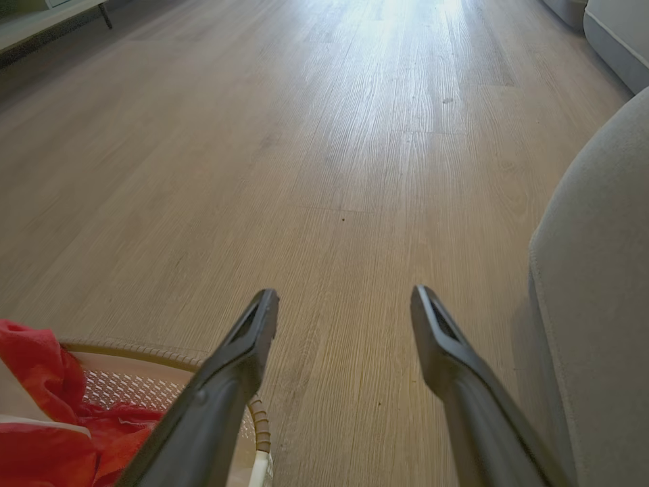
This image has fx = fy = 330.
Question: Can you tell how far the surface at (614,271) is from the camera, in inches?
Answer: 9.4 in

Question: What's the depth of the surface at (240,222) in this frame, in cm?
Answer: 62.9 cm

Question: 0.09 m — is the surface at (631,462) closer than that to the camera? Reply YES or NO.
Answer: NO

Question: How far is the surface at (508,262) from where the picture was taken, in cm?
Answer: 52.3 cm

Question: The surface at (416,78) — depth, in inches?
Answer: 39.1 in

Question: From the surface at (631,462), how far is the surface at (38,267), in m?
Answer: 0.802 m

